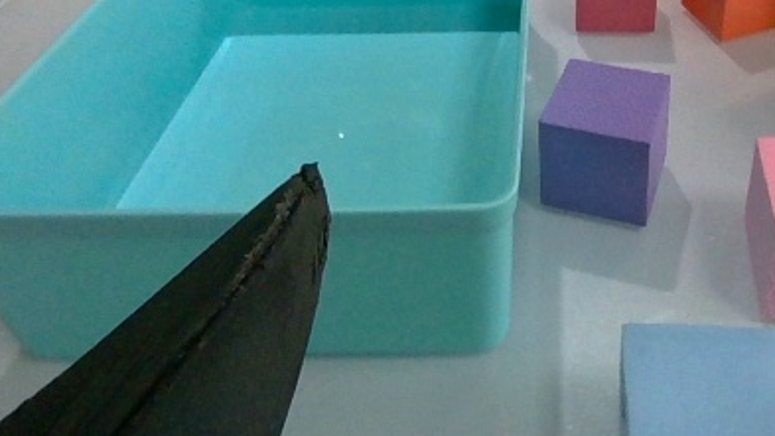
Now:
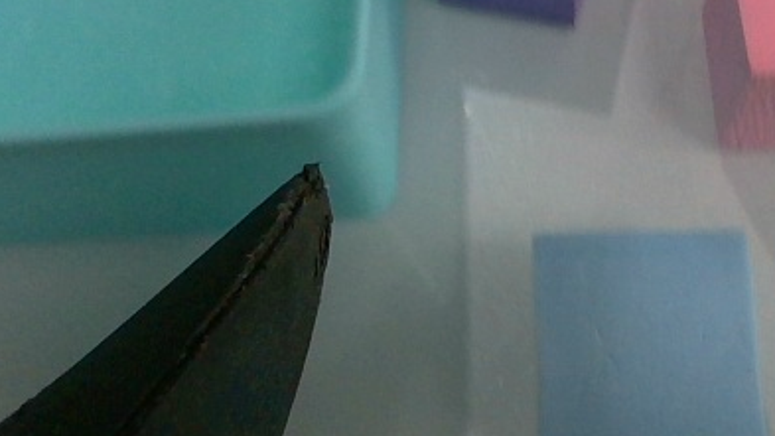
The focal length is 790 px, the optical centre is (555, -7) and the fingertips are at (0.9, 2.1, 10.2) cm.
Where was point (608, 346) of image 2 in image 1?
[678, 397]
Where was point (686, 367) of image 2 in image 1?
[736, 413]
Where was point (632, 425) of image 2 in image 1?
out of view
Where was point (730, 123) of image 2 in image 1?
[767, 288]
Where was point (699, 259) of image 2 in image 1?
[744, 345]
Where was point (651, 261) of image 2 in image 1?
[709, 344]
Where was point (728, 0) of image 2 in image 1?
[761, 190]
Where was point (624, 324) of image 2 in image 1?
[689, 383]
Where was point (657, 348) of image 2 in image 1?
[714, 400]
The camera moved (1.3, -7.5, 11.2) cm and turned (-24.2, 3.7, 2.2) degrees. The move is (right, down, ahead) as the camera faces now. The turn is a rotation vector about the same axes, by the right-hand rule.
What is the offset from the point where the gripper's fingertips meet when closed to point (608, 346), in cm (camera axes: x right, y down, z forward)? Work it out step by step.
In image 1: (678, 397)
Lens distortion: small
Corrected for the turn = (678, 397) rotated by (24.2, -3.7, -2.2) degrees = (623, 28)
Shift in y = 28 − 346 = -318 px
Pixels from centre = 28 − (-7) = 35 px
Depth = (focal length × move down − pixels from centre × move ahead) ÷ shift = (790 × (-7.5) − 35 × 11.2) ÷ (-318) = (-5925 − 392) ÷ (-318) = -6317 ÷ (-318) = 19.9 cm
Right of the camera = (x − centre x) × depth ÷ focal length = (608 − 555) × 19.9 ÷ 790 = 1.3 cm
Down from the camera = (y − centre y) × depth ÷ focal length = (346 − (-7)) × 19.9 ÷ 790 = 8.9 cm
Offset = (right, down, depth) − fingertips = (1.3, 8.9, 19.9) − (0.9, 2.1, 10.2) = (0.4, 6.8, 9.7) cm
Is that point where the fingertips would close? no
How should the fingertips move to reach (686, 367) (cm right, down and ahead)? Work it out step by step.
In image 1: (736, 413)
Lens distortion: small
Corrected for the turn = (736, 413) rotated by (24.2, -3.7, -2.2) degrees = (673, 38)
Shift in y = 38 − 367 = -329 px
Pixels from centre = 38 − (-7) = 45 px
Depth = (focal length × move down − pixels from centre × move ahead) ÷ shift = (790 × (-7.5) − 45 × 11.2) ÷ (-329) = (-5925 − 504) ÷ (-329) = -6429 ÷ (-329) = 19.5 cm
Right of the camera = (x − centre x) × depth ÷ focal length = (686 − 555) × 19.5 ÷ 790 = 3.2 cm
Down from the camera = (y − centre y) × depth ÷ focal length = (367 − (-7)) × 19.5 ÷ 790 = 9.2 cm
Offset = (right, down, depth) − fingertips = (3.2, 9.2, 19.5) − (0.9, 2.1, 10.2) = (2.3, 7.1, 9.3) cm
Is that point where the fingertips would close? no
